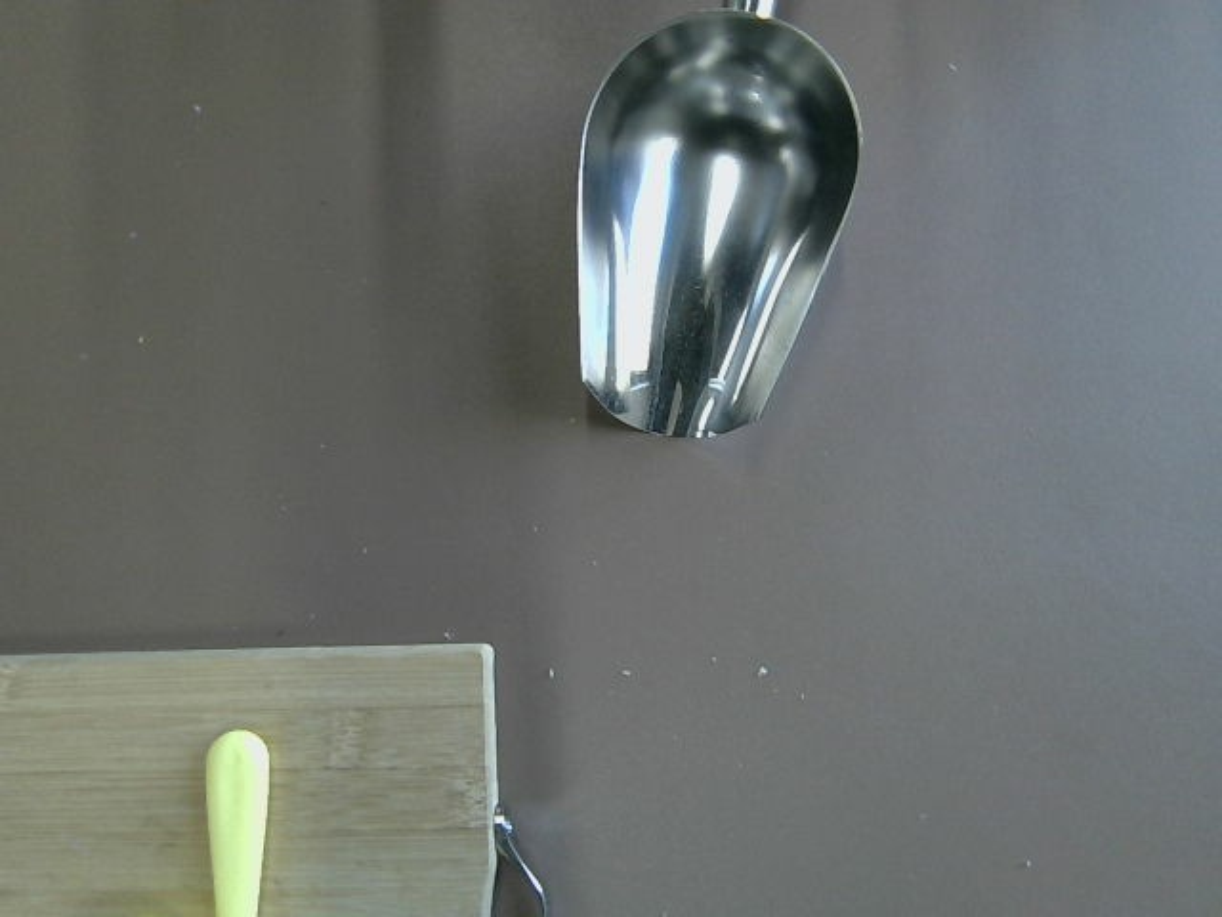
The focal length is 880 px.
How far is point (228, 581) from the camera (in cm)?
34.8
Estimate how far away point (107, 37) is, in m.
0.361
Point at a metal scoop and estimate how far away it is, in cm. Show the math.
Location: (722, 132)
Opposite edges: (580, 203), (837, 233)
Size in pixels = √((837 - 580)² + (233 - 203)²) = 259 px
Actual size ≈ 9.3 cm
Distance = focal length · actual size / size in pixels = 880 · 9.3 / 259 = 31.6 cm
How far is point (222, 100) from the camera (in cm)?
35.8
